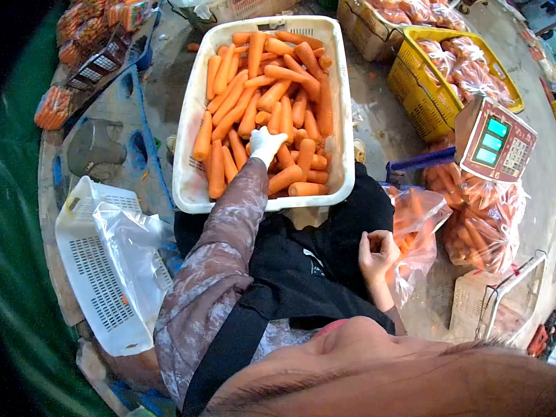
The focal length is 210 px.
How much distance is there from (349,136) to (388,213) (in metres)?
0.206

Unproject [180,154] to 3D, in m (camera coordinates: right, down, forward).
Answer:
(-0.267, -0.147, 0.523)

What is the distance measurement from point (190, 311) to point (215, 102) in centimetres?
66.0

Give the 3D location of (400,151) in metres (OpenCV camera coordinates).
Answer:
(0.533, -0.257, 0.807)

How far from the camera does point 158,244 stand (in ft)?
2.215

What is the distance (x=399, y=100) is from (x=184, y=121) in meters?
0.912

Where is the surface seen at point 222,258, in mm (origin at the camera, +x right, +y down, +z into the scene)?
(-76, 66, 277)

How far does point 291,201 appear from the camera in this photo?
19.14 inches

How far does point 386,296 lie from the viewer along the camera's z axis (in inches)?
14.98

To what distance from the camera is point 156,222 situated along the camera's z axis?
0.679 m

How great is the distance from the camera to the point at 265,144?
0.549 metres

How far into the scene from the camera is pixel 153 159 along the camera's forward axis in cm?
78.3

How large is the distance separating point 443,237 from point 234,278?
94.8cm

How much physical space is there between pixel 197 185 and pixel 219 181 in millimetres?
72

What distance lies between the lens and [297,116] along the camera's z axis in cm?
66.4

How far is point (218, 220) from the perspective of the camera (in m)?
0.366

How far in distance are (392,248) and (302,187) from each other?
0.302 m

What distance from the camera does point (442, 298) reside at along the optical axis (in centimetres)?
79.0
